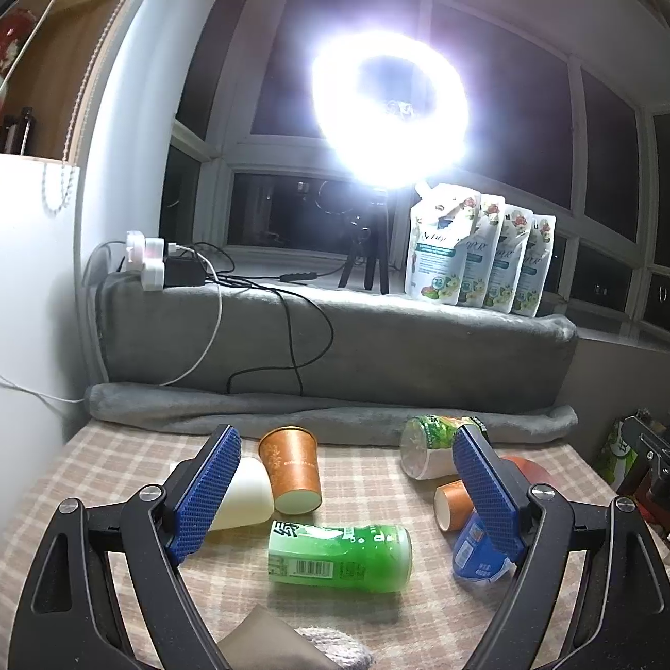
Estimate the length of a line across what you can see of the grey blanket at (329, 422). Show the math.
True size ~ 6.4 cm
Endpoints: (329, 443), (331, 400)
Size in the image = sqrt((331 - 329)**2 + (443 - 400)**2) = 43 px
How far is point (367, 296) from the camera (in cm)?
46.5
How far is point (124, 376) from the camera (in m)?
0.422
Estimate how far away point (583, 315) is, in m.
1.335
